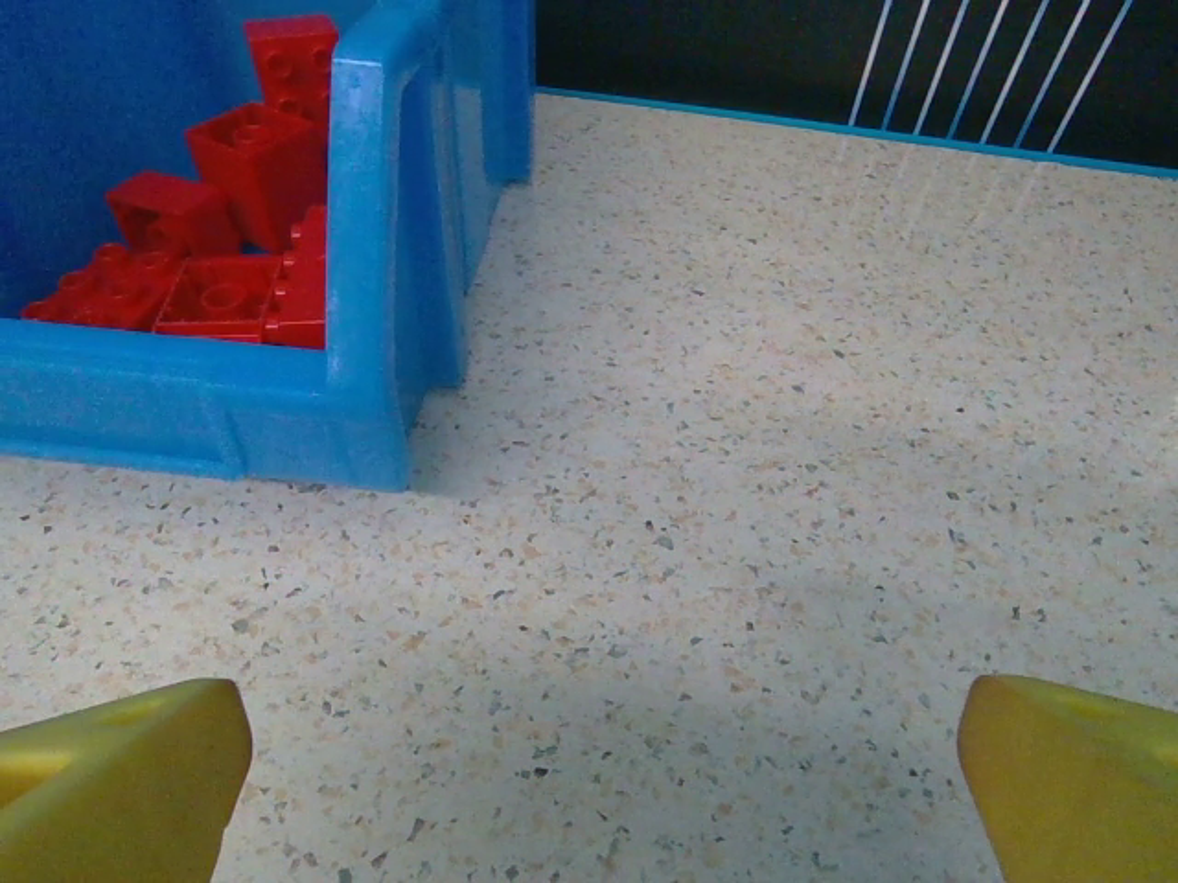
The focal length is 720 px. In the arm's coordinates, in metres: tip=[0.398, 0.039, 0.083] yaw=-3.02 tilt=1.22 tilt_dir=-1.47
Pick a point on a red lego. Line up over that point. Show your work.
Red lego: at (166, 212)
Where the gripper would land: (578, 865)
Gap right in the image ≈ -0.142 m
Gap up in the image ≈ 0.182 m
Image right, in the arm's axes = (cos(yaw), sin(yaw)) = (cos(-3.02), sin(-3.02)) = (-0.993, -0.121)
Image up, in the arm's axes = (-sin(yaw), cos(yaw)) = (0.121, -0.993)
Move = gap right × image right + gap up × image up = -0.142 × (-0.993, -0.121) + 0.182 × (0.121, -0.993) = (0.163, -0.164) m
Target = tip + move = (0.398, 0.039) + (0.163, -0.164) = (0.561, -0.125) m
Length of the move = √(0.163² + (-0.164)²) = 0.231 m
Lined up already (within 0.02 m)? 0.231 ≥ 0.02, so no
